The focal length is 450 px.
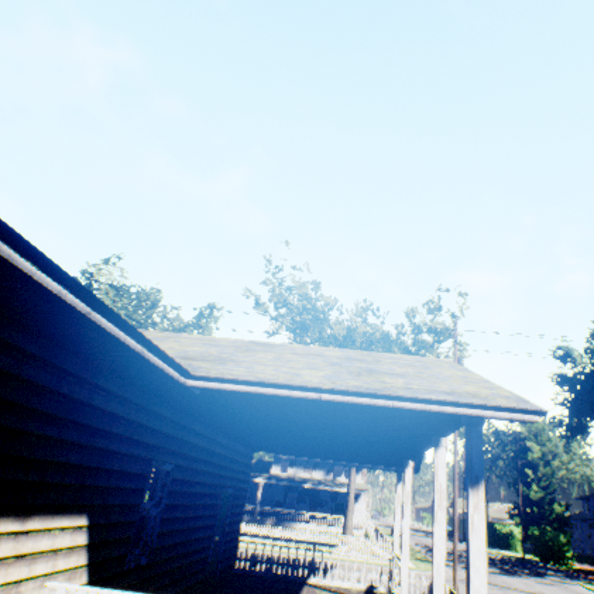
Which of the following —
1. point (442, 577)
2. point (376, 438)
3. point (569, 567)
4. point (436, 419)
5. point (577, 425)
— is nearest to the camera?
point (436, 419)

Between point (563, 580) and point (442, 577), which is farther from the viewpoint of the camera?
point (563, 580)

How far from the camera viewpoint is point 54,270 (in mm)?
3203

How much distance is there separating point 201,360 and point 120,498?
2.32m

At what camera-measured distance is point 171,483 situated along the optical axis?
8.91m

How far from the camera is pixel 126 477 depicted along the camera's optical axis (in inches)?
283

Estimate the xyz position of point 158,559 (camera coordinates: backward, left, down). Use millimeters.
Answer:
(-8690, 2462, 4820)

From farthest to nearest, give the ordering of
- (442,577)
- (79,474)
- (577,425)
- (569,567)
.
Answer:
(577,425) → (569,567) → (442,577) → (79,474)

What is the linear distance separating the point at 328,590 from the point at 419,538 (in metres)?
54.4

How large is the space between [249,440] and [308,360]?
5.40 m

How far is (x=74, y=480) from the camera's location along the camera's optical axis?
5.92m

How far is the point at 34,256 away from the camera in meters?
3.03

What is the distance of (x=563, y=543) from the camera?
3963 cm

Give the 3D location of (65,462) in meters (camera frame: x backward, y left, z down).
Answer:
(-5.72, 2.70, 1.97)

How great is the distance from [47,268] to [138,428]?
16.0 ft

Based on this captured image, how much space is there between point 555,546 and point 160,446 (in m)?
45.5

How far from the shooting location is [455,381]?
6989 millimetres

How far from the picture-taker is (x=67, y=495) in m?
5.82

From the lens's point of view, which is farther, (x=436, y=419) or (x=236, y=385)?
(x=436, y=419)

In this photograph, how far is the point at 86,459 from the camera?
6137 mm

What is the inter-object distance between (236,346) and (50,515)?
4.95 meters

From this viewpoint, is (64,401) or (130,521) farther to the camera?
(130,521)

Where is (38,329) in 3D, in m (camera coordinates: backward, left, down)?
(-4.82, 2.55, 0.34)
